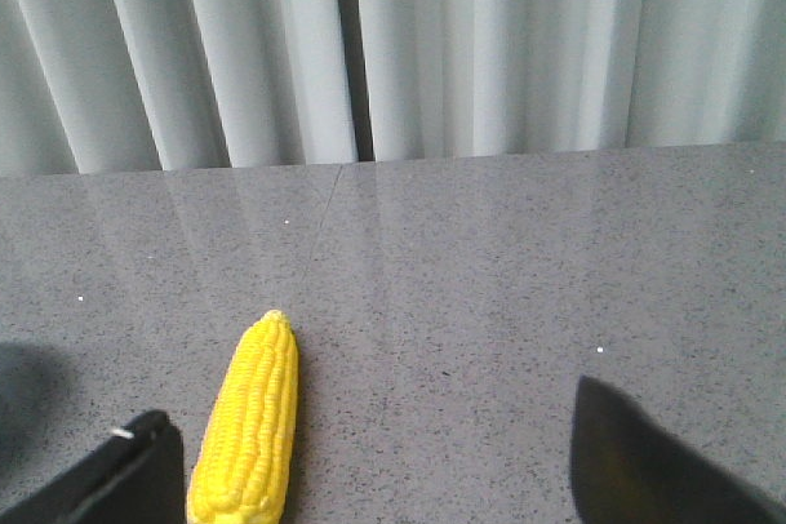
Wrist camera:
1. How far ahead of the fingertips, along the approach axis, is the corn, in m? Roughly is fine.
0.19
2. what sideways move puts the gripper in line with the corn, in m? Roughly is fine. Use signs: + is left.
0.07
